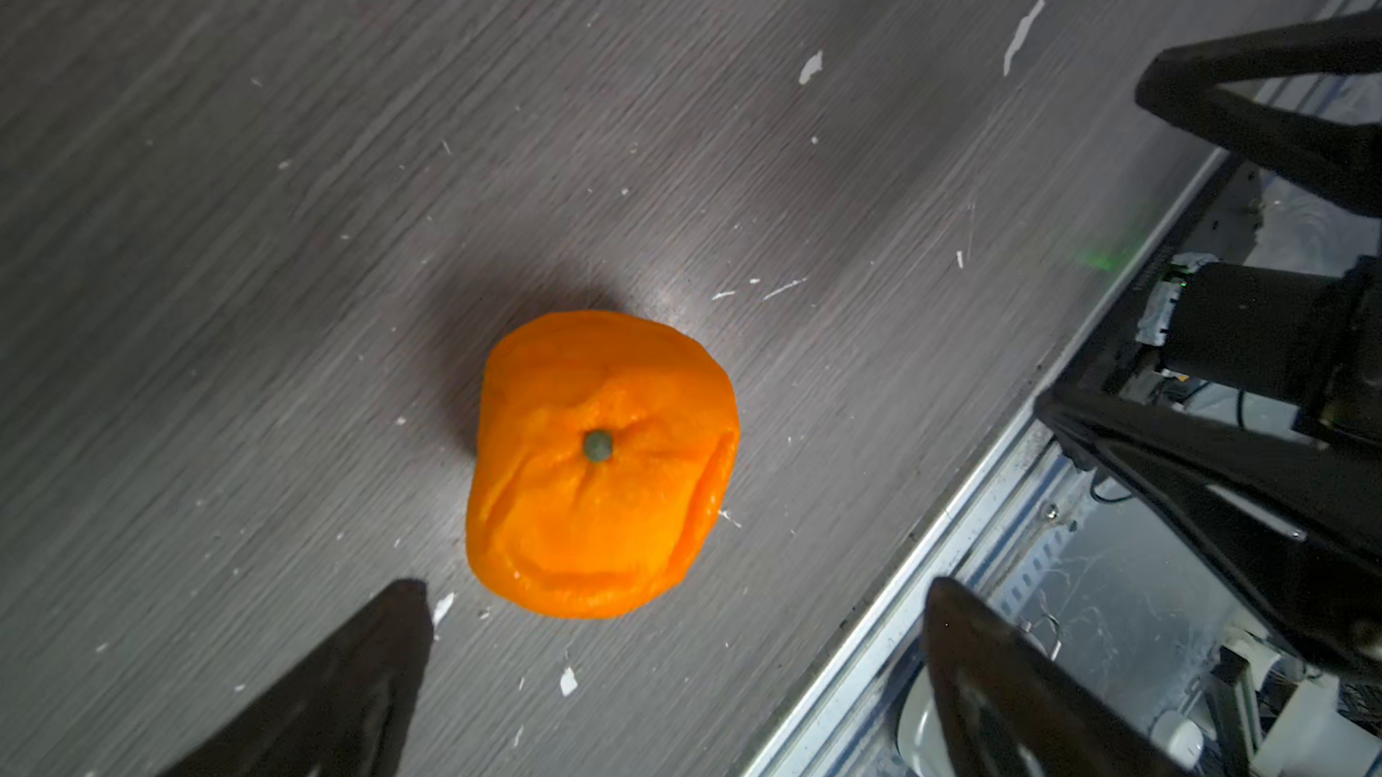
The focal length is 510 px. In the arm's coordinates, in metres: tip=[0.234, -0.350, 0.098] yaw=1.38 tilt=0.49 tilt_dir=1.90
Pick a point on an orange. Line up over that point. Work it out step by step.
Orange: pixel (612, 426)
Where the gripper would land: (622, 543)
Error right in the image ≈ -0.001 m
Error up in the image ≈ 0.025 m
Image right, in the arm's axes = (cos(yaw), sin(yaw)) = (cos(1.38), sin(1.38)) = (0.190, 0.982)
Image up, in the arm's axes = (-sin(yaw), cos(yaw)) = (-0.982, 0.190)
Move = error right * image right + error up * image up = -0.001 * (0.190, 0.982) + 0.025 * (-0.982, 0.190) = (-0.025, 0.004) m
Target = tip + move = (0.234, -0.350) + (-0.025, 0.004) = (0.209, -0.346) m
Length of the move = sqrt((-0.025)^2 + 0.004^2) = 0.025 m
Lined up already (within 0.02 m)? 0.025 >= 0.02, so no
